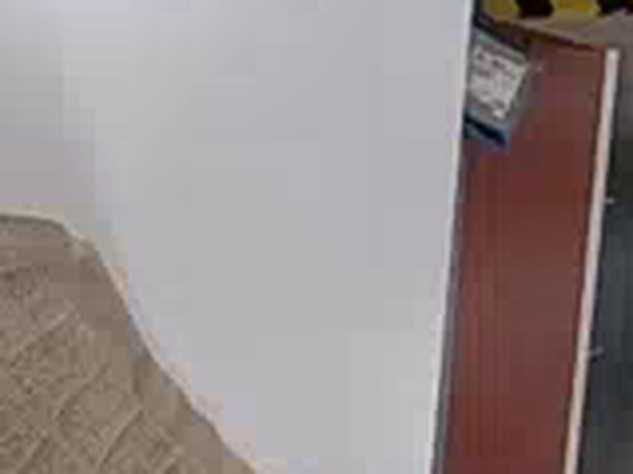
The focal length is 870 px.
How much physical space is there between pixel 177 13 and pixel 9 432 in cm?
14.6

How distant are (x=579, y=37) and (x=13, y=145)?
92.57 inches

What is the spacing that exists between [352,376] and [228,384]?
0.081 meters

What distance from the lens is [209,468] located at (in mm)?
324

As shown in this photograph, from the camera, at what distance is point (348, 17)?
0.362 meters

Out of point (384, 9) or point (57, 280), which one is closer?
point (57, 280)

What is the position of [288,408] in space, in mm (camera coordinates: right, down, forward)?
(-12, 72, 363)

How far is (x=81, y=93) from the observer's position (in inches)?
10.41

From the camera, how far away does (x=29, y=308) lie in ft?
0.823

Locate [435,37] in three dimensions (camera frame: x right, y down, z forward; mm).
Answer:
(56, -95, 416)

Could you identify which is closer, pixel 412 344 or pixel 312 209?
pixel 312 209

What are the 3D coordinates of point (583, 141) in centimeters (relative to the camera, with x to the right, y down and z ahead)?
(82.8, -29.9, 273.5)

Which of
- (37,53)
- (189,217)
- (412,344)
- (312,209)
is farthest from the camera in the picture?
(412,344)

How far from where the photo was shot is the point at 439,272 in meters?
0.447

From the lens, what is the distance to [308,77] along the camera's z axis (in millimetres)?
348

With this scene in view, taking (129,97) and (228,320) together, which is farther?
(228,320)

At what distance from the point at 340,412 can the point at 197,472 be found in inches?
3.62

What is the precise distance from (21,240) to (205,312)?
89 millimetres

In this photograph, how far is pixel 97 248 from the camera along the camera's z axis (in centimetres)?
27.5

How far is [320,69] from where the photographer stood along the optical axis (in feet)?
1.157

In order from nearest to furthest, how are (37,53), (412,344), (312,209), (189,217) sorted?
(37,53)
(189,217)
(312,209)
(412,344)

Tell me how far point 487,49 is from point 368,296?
163.4cm

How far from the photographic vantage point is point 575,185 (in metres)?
2.736
